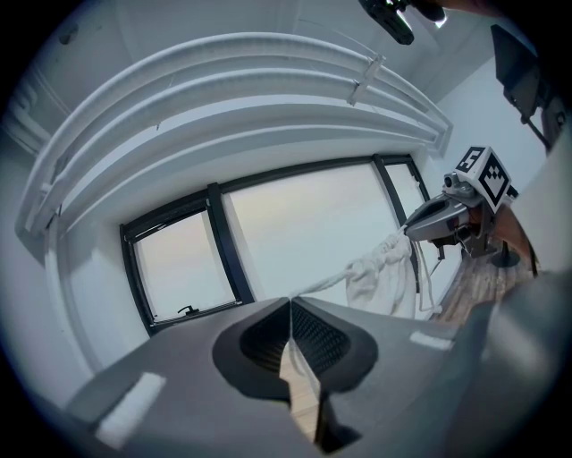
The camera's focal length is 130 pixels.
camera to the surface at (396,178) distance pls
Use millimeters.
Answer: Maybe 1330 mm.
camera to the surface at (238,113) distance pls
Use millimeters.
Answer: Maybe 625 mm.
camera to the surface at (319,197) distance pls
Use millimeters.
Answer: Maybe 1095 mm.
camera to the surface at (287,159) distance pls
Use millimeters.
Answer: Maybe 930 mm.
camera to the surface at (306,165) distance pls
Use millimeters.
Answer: Maybe 1071 mm.
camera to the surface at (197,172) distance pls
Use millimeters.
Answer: Maybe 683 mm.
